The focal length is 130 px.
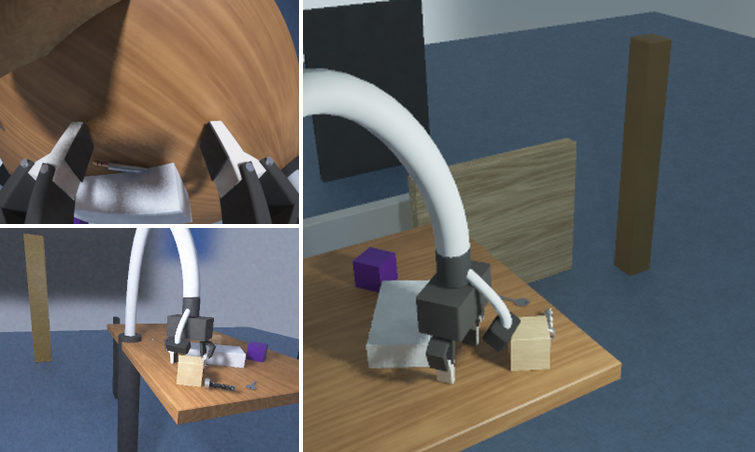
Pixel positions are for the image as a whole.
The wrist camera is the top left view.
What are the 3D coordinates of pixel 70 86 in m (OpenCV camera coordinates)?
(-0.043, -0.014, 0.063)

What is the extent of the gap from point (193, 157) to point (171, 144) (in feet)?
0.086

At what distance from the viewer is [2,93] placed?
62mm

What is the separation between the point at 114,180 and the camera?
0.102m

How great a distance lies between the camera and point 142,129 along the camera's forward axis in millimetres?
79

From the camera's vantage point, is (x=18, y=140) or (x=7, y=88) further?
(x=18, y=140)

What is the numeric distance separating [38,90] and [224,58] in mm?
108

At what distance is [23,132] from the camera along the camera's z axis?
3.36 inches

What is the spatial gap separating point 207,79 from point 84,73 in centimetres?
6.2

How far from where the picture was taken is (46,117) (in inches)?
2.93

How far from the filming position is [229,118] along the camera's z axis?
75 millimetres

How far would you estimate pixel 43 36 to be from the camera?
0.097 feet

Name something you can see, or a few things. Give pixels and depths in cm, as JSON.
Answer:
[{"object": "box", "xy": [134, 198], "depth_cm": 8.3}, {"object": "plug", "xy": [122, 166], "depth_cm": 9.3}]

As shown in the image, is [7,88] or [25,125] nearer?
[7,88]

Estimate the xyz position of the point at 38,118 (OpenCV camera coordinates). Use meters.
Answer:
(-0.083, 0.005, 0.075)

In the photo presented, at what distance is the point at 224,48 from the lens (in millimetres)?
51

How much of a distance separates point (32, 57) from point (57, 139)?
7.1cm
